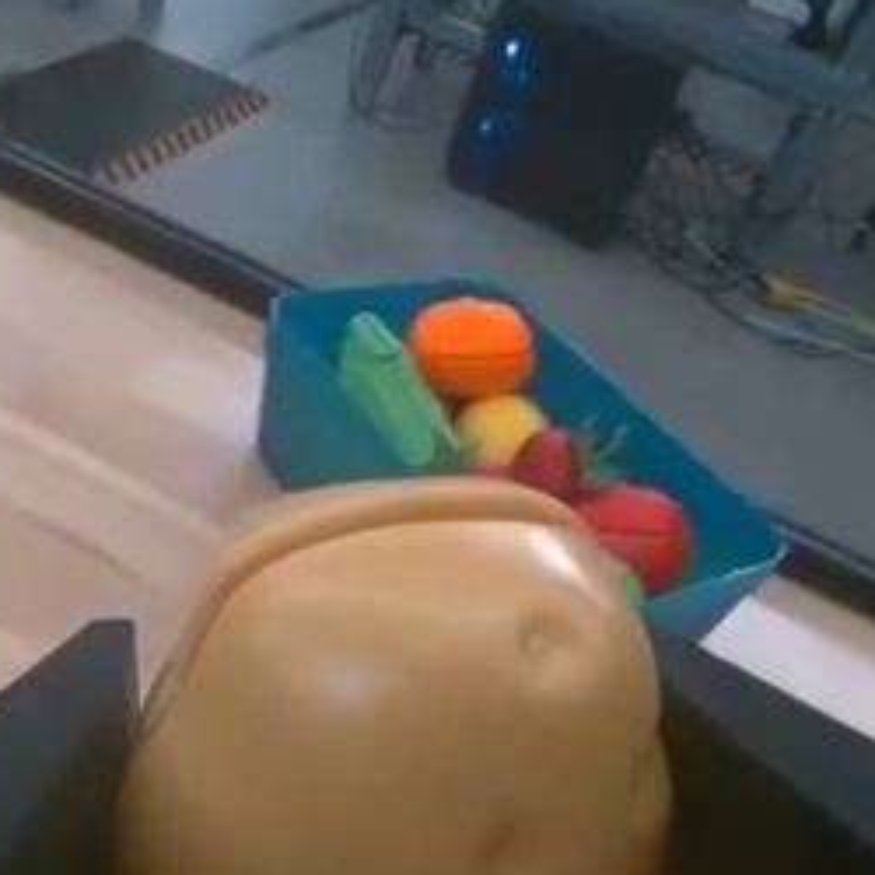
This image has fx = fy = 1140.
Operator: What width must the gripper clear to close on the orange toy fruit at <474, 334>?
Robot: 5.2cm
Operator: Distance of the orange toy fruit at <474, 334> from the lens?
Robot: 47.8cm
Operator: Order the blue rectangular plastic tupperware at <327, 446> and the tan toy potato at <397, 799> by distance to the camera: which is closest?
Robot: The tan toy potato
